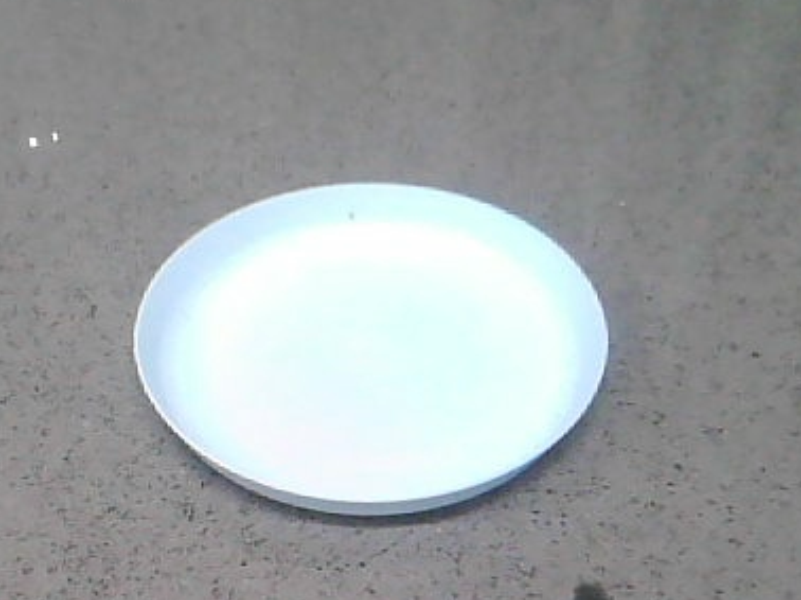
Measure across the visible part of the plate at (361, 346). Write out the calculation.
Real size: about 18.1 cm
Opposite edges: (136, 348), (607, 348)
Apparent size = 607 - 136 = 471 px
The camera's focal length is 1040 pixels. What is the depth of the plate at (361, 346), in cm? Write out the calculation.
Depth = focal length * real size / apparent size = 1040 * 18.1 / 471 = 40.0 cm
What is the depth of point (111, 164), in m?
0.527
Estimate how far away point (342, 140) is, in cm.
53.3
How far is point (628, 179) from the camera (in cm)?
50.0
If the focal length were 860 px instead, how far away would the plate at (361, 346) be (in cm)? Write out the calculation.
Depth = focal length * real size / apparent size = 860 * 18.1 / 471 = 33.0 cm
